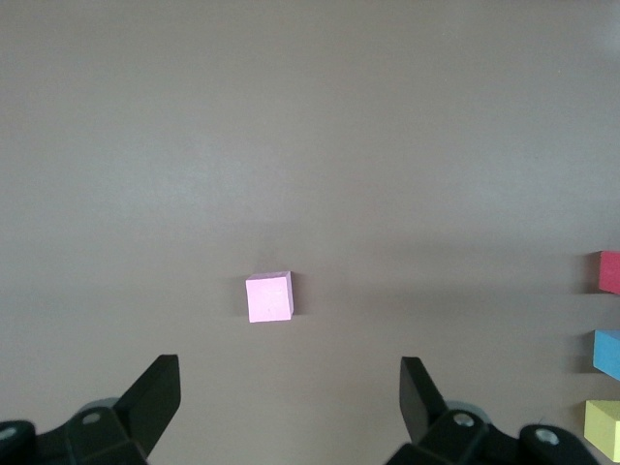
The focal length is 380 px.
The pink block near (269, 290) lies ahead of the gripper tips, along the gripper axis, by 36.8cm.
The TCP must translate sideways to align with the pink block near (269, 290), by 5.2cm to the left.
